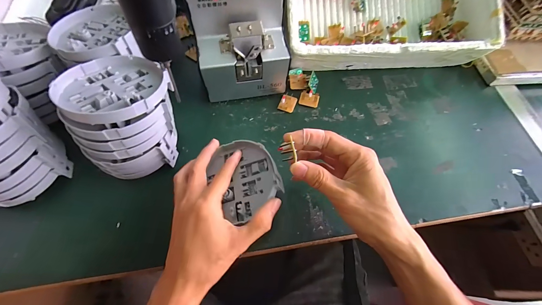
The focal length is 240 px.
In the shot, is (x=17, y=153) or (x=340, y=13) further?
(x=340, y=13)

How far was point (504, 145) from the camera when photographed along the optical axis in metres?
0.37

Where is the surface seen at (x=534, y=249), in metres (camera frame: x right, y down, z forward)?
(0.595, 0.219, 0.544)

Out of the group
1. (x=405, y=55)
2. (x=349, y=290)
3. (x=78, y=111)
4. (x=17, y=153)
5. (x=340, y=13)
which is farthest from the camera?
(x=349, y=290)

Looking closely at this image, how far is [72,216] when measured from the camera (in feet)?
1.09

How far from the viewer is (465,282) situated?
60.4 cm

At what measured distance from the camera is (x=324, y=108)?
38.9 centimetres

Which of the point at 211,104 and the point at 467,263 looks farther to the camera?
the point at 467,263

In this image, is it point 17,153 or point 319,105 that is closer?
point 17,153

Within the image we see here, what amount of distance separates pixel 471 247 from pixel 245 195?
659 millimetres

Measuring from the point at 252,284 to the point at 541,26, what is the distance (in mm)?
721

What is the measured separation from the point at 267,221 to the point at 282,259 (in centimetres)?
33.4

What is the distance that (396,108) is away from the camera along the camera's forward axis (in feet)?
1.28

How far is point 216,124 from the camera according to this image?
0.36 metres

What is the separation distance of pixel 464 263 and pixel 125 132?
2.603ft

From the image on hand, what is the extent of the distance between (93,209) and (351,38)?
0.48 meters

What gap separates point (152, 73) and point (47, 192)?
8.51 inches

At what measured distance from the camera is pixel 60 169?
0.30 m

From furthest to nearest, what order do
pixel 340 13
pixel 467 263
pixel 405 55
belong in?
1. pixel 467 263
2. pixel 340 13
3. pixel 405 55

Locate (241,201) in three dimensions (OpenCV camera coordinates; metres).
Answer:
(-0.035, 0.057, 0.280)

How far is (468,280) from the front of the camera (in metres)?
0.60

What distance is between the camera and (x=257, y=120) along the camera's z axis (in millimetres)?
375

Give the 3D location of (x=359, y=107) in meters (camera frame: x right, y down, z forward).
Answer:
(0.144, -0.073, 0.392)
